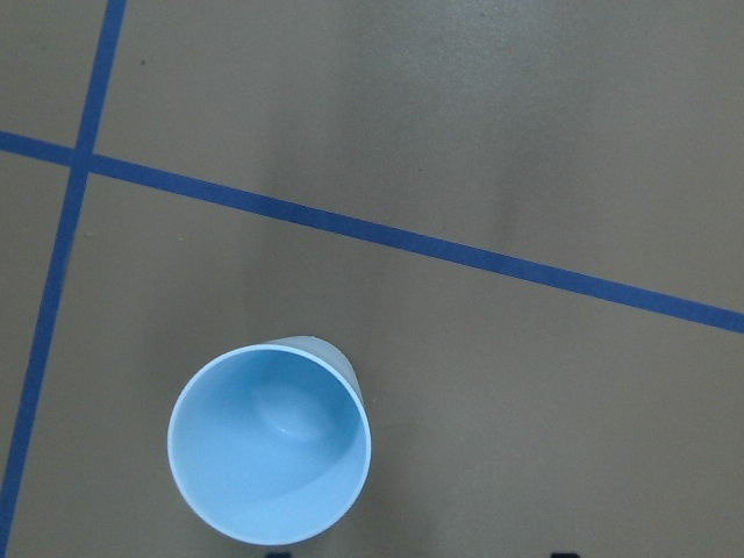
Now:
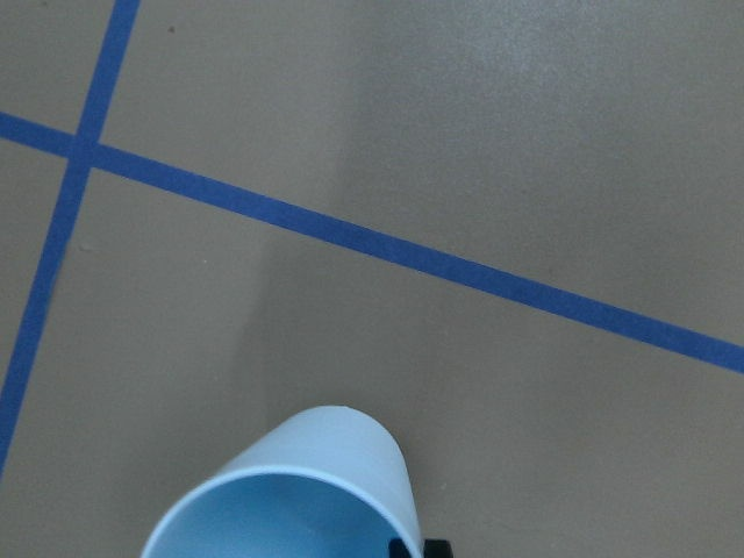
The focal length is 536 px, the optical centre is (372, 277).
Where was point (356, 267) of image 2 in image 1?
[212, 175]
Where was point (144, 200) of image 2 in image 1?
[20, 127]
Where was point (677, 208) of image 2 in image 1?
[486, 105]
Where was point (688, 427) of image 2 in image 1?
[506, 294]
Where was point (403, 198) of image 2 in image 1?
[250, 110]
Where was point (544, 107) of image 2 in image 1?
[367, 22]
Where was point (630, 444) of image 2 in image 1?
[458, 313]
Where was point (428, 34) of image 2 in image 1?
out of view
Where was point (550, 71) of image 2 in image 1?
out of view
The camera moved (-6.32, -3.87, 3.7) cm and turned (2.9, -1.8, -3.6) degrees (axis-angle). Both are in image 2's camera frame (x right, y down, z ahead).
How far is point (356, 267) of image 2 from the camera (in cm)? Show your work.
In image 1: (212, 175)
Lens distortion: small
Corrected for the turn = (212, 175) rotated by (-2.9, 1.8, 3.6) degrees = (237, 194)
Parallax in x = 237 - 356 = -119 px
Pixels from centre = 237 - 372 = -135 px
Depth = (focal length * move right - pixels from centre * move ahead) / parallax = (536 * (-6.32) - (-135) * 3.7) / (-119) = (-3387.52 - (-499.5)) / (-119) = -2888.02 / (-119) = 24.3 cm
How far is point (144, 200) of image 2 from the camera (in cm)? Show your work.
In image 1: (20, 127)
Lens distortion: small
Corrected for the turn = (20, 127) rotated by (-2.9, 1.8, 3.6) degrees = (57, 138)
Parallax in x = 57 - 144 = -87 px
Pixels from centre = 57 - 372 = -315 px
Depth = (focal length * move right - pixels from centre * move ahead) / parallax = (536 * (-6.32) - (-315) * 3.7) / (-87) = (-3387.52 - (-1165.5)) / (-87) = -2222.02 / (-87) = 25.5 cm
